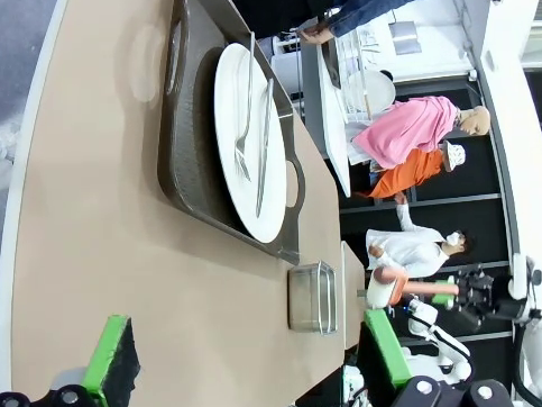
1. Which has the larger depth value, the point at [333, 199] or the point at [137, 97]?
It would be the point at [333, 199].
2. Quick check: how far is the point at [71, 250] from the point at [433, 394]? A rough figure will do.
Just about 212 mm.
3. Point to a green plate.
No green plate in view, so I can't say.
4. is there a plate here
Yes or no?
yes
